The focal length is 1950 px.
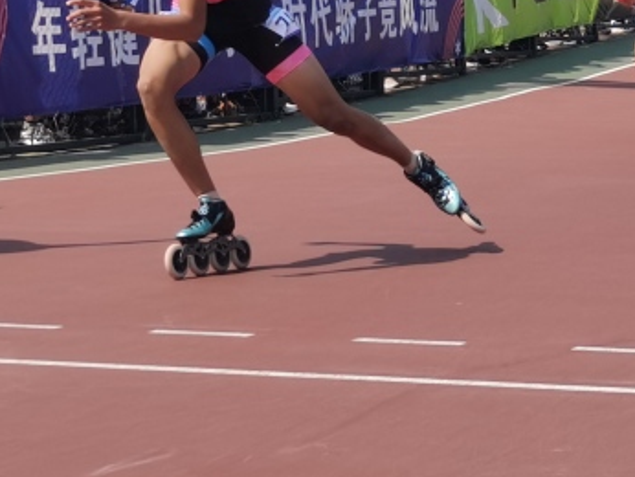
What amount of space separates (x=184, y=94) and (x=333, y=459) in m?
13.0

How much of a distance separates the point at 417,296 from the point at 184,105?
33.6 ft

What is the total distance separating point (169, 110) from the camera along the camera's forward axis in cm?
974

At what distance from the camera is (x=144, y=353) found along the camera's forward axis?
311 inches

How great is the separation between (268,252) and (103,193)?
3285mm

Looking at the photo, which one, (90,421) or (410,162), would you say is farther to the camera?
(410,162)

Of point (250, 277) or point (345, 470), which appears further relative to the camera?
point (250, 277)

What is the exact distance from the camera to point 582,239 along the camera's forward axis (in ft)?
36.3

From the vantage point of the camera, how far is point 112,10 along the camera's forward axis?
8319 mm

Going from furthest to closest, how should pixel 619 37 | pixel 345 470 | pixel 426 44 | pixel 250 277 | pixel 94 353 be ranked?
1. pixel 619 37
2. pixel 426 44
3. pixel 250 277
4. pixel 94 353
5. pixel 345 470

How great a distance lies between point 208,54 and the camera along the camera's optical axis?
9.97 m

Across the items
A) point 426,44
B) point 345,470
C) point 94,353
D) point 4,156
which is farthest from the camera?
point 426,44

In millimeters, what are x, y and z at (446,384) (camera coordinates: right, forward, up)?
(478, 7210, -539)

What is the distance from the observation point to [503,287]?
939 centimetres

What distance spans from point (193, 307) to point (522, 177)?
235 inches

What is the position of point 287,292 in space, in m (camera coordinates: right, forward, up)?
(-0.14, 9.34, -0.26)

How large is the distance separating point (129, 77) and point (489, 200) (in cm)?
564

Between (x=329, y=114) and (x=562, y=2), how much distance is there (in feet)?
60.0

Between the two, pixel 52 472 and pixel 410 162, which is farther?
pixel 410 162

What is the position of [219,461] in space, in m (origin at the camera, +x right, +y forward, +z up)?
(-0.31, 6.13, -0.70)

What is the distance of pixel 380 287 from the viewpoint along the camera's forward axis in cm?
946

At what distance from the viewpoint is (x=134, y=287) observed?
31.4 feet

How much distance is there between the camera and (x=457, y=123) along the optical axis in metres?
19.3
